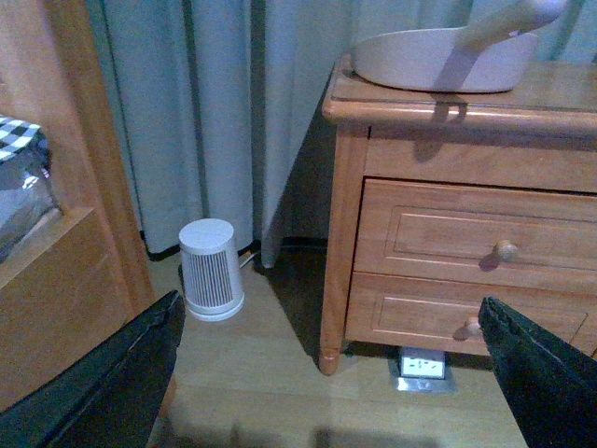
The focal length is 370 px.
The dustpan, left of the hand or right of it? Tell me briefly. Right.
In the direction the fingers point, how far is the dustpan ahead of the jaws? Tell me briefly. Still 0.360 m.
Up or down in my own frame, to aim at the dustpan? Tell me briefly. Up, in its own frame.
